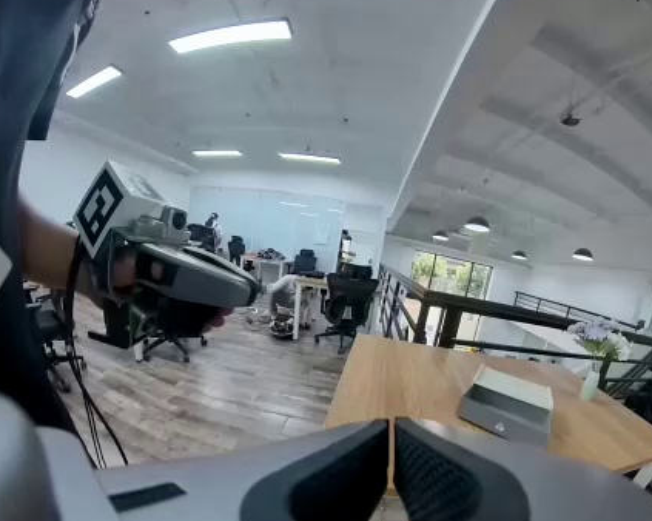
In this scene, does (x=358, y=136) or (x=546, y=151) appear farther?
(x=358, y=136)

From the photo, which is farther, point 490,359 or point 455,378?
point 490,359

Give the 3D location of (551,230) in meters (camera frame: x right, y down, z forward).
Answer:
(6.357, -1.213, 4.853)

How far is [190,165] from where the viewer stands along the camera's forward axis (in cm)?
601.7

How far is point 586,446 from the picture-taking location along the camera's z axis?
0.236m

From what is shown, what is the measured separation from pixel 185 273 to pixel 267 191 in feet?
19.399

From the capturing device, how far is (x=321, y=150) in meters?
5.695

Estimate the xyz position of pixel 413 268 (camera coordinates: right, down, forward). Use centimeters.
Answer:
(231.1, 18.4, 591.7)

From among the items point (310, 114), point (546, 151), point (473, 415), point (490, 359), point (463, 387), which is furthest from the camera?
point (310, 114)

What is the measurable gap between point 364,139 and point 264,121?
217.0cm

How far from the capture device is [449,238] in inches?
228.63

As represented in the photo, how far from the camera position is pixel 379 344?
0.965 meters

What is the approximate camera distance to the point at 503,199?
4839mm

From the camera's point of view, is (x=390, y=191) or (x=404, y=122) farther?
(x=390, y=191)

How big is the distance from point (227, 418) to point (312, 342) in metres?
1.536

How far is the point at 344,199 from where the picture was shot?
5.532 metres

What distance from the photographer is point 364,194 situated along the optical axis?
5.491 meters

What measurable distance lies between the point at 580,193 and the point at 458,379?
19.285 ft

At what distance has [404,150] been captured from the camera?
4.833m

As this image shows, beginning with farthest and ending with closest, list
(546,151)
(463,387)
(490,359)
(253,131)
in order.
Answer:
(253,131)
(546,151)
(490,359)
(463,387)

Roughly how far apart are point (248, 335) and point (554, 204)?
22.820 feet

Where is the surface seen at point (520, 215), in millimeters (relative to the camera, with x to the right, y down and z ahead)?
(5261, -1533, 5121)

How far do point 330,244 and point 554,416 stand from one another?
5.243 m
